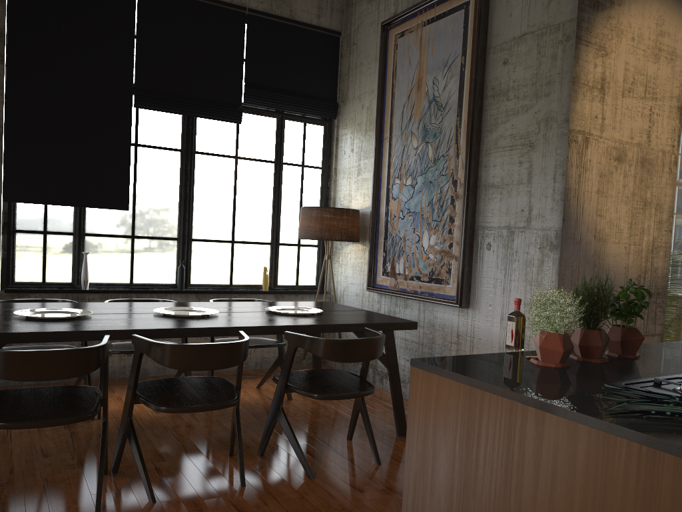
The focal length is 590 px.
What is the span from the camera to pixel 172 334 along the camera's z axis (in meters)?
4.09

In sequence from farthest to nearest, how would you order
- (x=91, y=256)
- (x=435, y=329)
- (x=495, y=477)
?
(x=91, y=256) > (x=435, y=329) > (x=495, y=477)

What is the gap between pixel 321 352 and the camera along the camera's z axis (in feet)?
13.4

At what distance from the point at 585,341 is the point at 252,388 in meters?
4.84

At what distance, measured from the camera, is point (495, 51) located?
537cm

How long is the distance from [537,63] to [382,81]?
87.8 inches

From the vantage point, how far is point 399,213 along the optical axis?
21.4 feet

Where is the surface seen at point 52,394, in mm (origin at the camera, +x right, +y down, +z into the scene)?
(-1830, 755, 3742)

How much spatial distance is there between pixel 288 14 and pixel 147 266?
356 cm

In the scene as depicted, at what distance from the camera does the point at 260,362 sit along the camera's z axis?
751cm

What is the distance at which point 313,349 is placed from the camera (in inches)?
162

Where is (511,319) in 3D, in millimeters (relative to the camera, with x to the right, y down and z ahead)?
(679, 175, 2355)

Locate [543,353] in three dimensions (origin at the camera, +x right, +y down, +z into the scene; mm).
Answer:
(708, 272, 2062)

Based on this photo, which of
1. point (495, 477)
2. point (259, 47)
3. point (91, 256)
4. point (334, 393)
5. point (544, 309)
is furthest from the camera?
point (259, 47)

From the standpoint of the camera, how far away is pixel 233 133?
284 inches

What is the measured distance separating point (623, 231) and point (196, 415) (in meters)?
4.14

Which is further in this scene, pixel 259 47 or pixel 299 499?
pixel 259 47

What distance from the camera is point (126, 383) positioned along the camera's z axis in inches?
253

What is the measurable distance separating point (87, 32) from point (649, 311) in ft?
20.6

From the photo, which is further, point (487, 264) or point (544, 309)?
point (487, 264)

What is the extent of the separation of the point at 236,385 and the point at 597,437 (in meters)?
3.17

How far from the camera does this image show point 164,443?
466cm

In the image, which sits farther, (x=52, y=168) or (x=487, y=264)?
(x=52, y=168)
